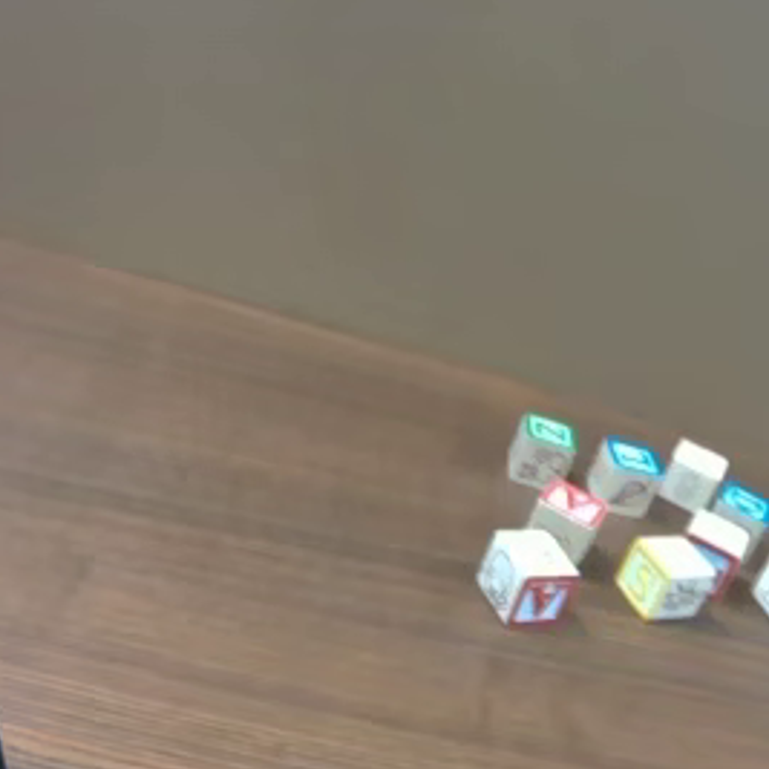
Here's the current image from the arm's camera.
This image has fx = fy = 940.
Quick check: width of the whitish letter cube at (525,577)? 4.4 cm
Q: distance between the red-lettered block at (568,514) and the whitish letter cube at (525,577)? 6.2 cm
